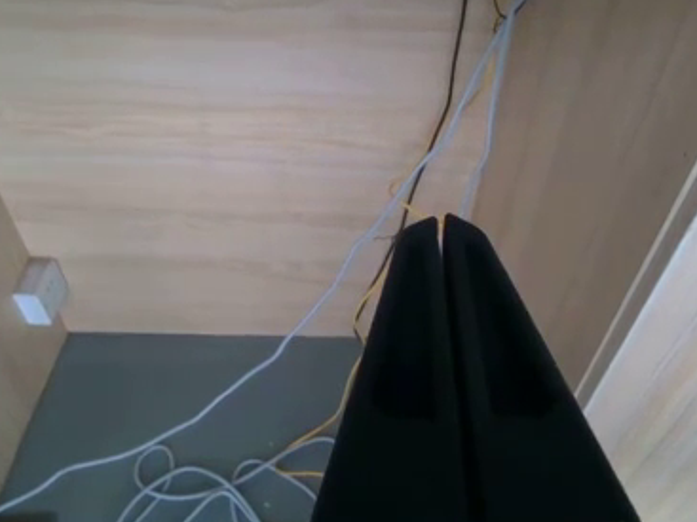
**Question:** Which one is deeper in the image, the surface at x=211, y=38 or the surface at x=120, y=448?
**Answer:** The surface at x=120, y=448.

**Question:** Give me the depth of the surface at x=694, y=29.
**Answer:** 355 mm.

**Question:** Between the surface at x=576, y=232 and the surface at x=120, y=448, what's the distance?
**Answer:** 853 mm.

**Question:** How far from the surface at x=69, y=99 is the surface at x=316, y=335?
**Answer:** 571 mm.

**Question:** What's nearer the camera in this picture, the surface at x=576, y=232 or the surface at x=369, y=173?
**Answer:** The surface at x=576, y=232.

